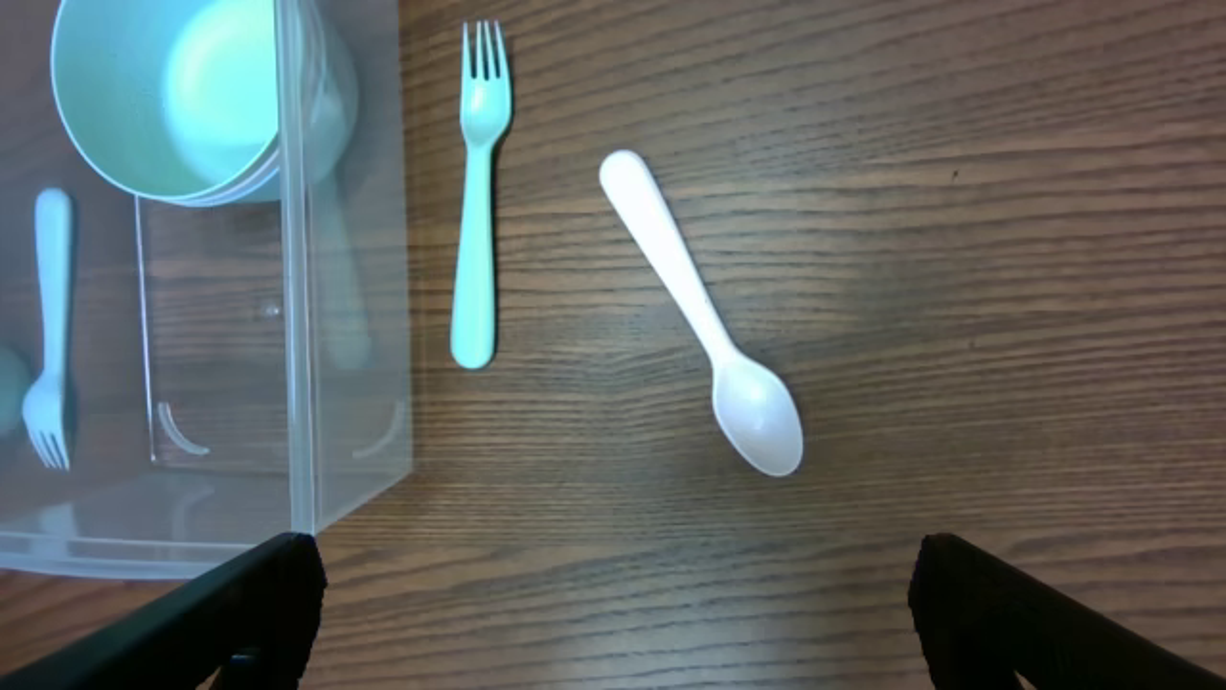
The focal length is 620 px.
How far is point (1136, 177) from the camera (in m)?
0.246
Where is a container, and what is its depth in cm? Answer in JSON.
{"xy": [240, 401], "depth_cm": 33.1}
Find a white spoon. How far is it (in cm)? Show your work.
Pixel: (751, 399)
Opposite edges: (625, 151), (786, 474)
Span in pixels = √((786 − 625)² + (474 − 151)²) = 361 px
Real span ≈ 15.8 cm
Depth = focal length × real span / span in pixels = 620 × 15.8 / 361 = 27.1 cm
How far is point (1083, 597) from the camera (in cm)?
25.4
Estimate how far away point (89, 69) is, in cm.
27.4
